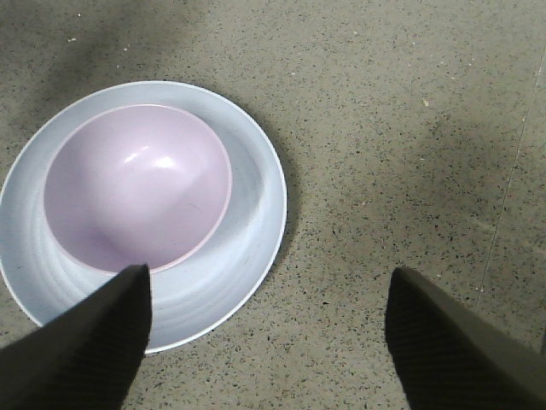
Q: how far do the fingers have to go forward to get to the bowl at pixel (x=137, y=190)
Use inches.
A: roughly 9 inches
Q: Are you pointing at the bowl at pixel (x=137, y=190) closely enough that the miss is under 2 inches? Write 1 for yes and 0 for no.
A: 0
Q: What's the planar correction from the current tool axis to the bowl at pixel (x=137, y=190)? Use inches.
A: 4 inches to the left; 2 inches down
